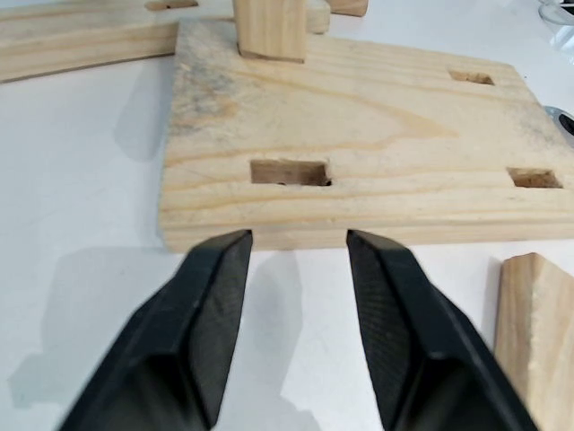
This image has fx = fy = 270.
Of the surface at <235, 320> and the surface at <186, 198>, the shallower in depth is the surface at <235, 320>.
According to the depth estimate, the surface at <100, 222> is 12 cm from the camera.
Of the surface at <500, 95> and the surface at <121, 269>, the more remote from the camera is the surface at <500, 95>.
